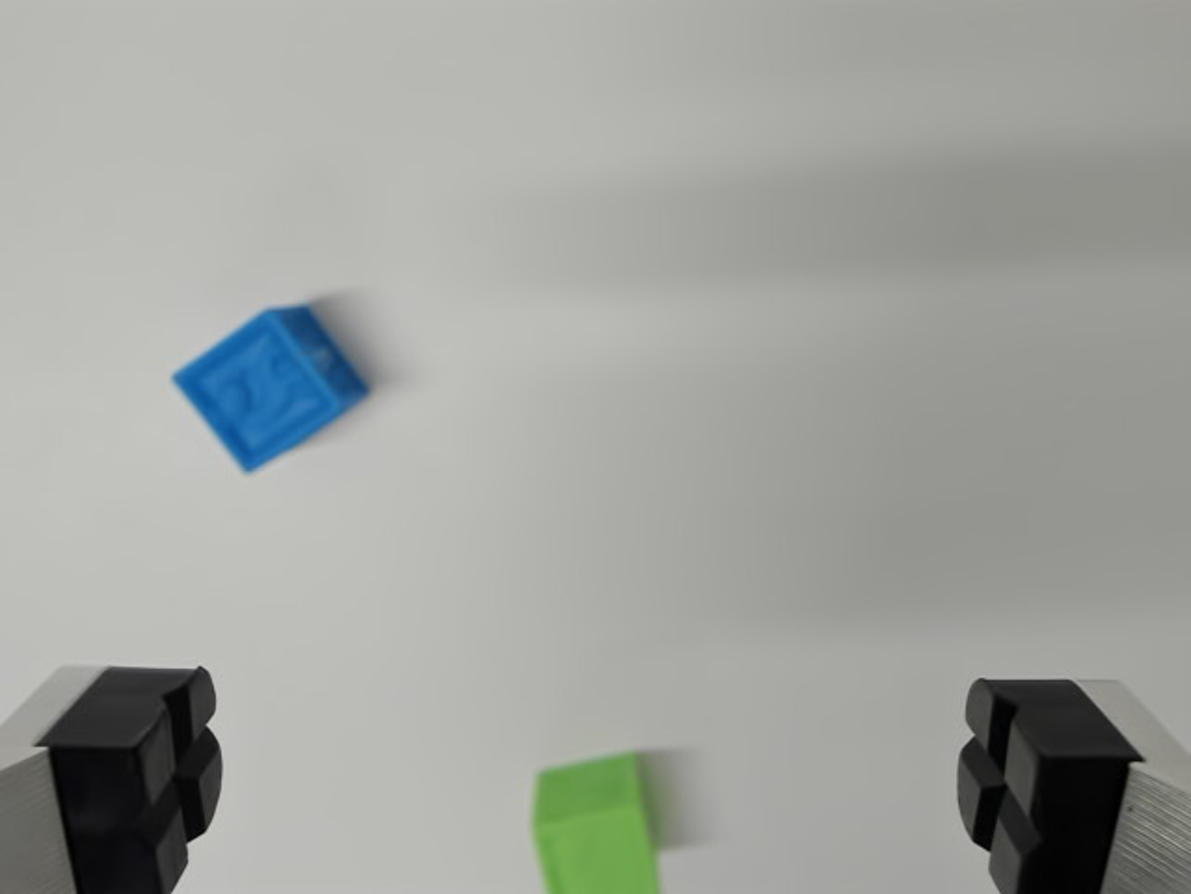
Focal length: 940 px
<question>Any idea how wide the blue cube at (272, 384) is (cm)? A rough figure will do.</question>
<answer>I'd estimate 7 centimetres.</answer>
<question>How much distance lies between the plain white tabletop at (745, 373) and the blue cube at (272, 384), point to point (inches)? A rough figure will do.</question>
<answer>I'd say 9 inches.</answer>
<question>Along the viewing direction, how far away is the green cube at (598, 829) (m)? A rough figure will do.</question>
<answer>It's 0.45 metres away.</answer>
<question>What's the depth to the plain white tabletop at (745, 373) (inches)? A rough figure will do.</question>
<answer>I'd say 18 inches.</answer>
